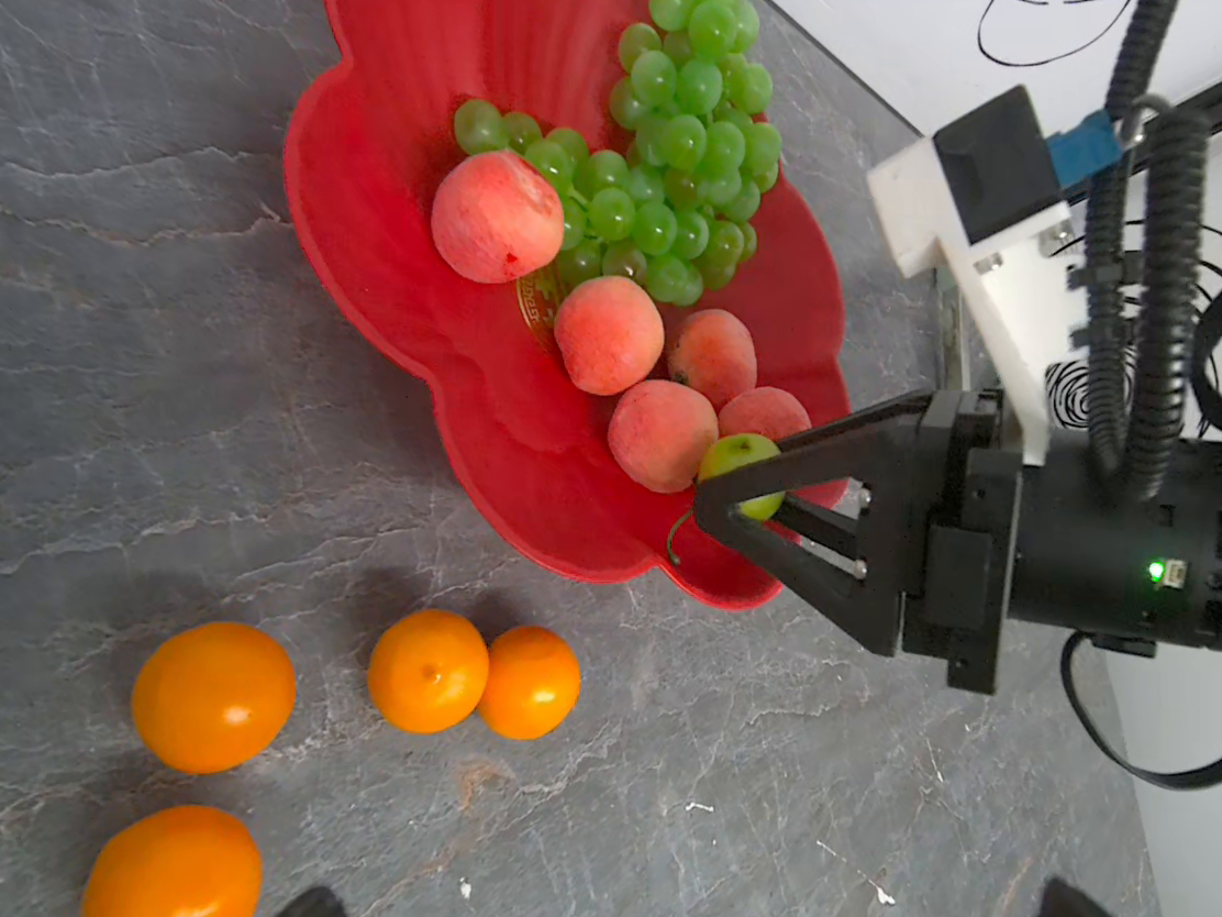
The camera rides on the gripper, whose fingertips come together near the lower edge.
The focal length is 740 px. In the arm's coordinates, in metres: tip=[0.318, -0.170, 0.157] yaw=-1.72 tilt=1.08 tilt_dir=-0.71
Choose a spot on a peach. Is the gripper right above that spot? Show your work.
Peach: at (493, 209)
Where the gripper would land: (296, 857)
Gap right in the image ≈ 0.014 m
Gap up in the image ≈ 0.181 m
Image right, in the arm's axes = (cos(yaw), sin(yaw)) = (cos(-1.72), sin(-1.72)) = (-0.149, -0.989)
Image up, in the arm's axes = (-sin(yaw), cos(yaw)) = (0.989, -0.149)
Move = gap right × image right + gap up × image up = 0.014 × (-0.149, -0.989) + 0.181 × (0.989, -0.149) = (0.177, -0.041) m
Goal = tip + move = (0.318, -0.170) + (0.177, -0.041) = (0.495, -0.211) m
Distance to move = √(0.177² + (-0.041)²) = 0.182 m
Lined up (within 0.02 m)? 0.182 ≥ 0.02, so no
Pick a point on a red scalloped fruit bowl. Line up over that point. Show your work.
Red scalloped fruit bowl: at (471, 8)
Where the gripper would land: (296, 857)
Gap right in the image ≈ 0.000 m
Gap up in the image ≈ 0.261 m
Image right, in the arm's axes = (cos(yaw), sin(yaw)) = (cos(-1.72), sin(-1.72)) = (-0.149, -0.989)
Image up, in the arm's axes = (-sin(yaw), cos(yaw)) = (0.989, -0.149)
Move = gap right × image right + gap up × image up = 0.000 × (-0.149, -0.989) + 0.261 × (0.989, -0.149) = (0.258, -0.039) m
Goal = tip + move = (0.318, -0.170) + (0.258, -0.039) = (0.576, -0.209) m
Distance to move = √(0.258² + (-0.039)²) = 0.261 m
Lined up already (within 0.02 m)? 0.261 ≥ 0.02, so no
